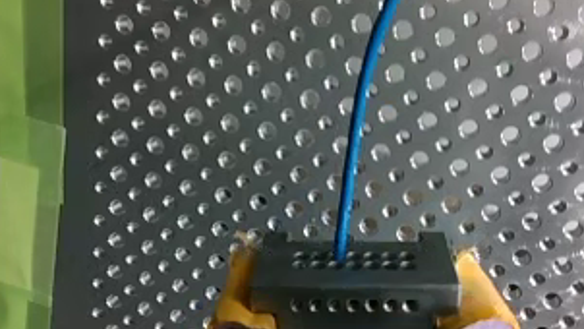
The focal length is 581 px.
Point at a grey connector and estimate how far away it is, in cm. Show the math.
Pixel: (354, 306)
Opposite edges: (246, 283), (457, 283)
Size in pixels = 457 - 246 = 211 px
Real size ~ 4.3 cm
Depth = focal length * real size / size in pixels = 581 * 4.3 / 211 = 11.8 cm
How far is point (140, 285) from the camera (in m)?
0.34
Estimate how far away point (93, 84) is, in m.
0.31
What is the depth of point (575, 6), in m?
0.26
